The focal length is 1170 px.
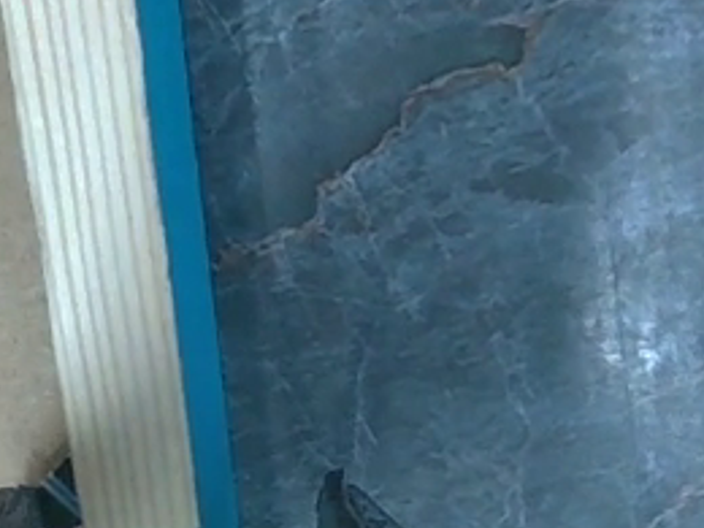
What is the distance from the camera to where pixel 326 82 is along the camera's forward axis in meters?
0.141

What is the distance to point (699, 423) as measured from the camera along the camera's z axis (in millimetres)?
149

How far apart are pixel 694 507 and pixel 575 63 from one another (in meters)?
0.057

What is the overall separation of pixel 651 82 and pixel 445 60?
2.3cm

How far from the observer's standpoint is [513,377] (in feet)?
0.488

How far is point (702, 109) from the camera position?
0.139 meters

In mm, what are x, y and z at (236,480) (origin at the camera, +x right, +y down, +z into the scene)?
(-16, 29, 155)

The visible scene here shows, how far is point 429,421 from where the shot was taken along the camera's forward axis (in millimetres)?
151

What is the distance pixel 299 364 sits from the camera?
150mm

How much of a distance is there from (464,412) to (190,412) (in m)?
0.036

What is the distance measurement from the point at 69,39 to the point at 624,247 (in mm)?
68

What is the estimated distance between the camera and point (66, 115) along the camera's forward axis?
131 mm

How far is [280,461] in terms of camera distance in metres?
0.154

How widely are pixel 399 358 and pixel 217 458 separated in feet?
0.086

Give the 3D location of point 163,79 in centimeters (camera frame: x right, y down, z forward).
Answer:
(-2.1, -2.0, 13.2)

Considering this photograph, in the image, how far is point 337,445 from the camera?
153 millimetres

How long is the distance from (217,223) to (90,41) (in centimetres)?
2.9

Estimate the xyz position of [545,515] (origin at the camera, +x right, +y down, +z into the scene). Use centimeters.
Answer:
(2.5, 3.3, 15.3)
